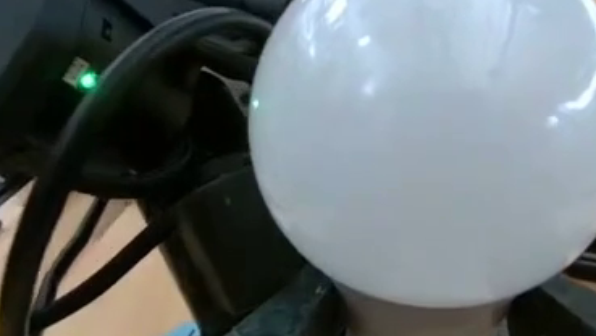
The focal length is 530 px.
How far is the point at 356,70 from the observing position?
6.3 centimetres

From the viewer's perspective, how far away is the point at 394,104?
6.1cm

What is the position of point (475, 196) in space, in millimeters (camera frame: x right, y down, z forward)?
(22, 3, 61)

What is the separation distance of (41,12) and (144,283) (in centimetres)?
31.1

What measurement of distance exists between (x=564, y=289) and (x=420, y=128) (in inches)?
1.67

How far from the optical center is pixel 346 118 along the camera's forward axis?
0.064m

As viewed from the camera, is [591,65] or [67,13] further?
[67,13]

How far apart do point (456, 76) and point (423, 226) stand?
0.74 inches

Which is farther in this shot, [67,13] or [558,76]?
[67,13]

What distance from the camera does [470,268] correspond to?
65mm

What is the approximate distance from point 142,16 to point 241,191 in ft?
0.181

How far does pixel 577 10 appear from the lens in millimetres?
62

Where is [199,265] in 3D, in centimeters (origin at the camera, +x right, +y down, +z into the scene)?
(-2.9, 3.0, 16.3)

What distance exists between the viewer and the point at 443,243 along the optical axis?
6.4 centimetres

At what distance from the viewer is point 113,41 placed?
15.2 centimetres

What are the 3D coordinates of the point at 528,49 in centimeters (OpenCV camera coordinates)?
(2.7, -1.4, 5.9)

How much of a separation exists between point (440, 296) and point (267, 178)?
0.093 ft

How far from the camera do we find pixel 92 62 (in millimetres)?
149

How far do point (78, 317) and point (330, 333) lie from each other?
13.49 inches

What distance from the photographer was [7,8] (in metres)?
0.144

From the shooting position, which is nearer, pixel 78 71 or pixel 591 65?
pixel 591 65
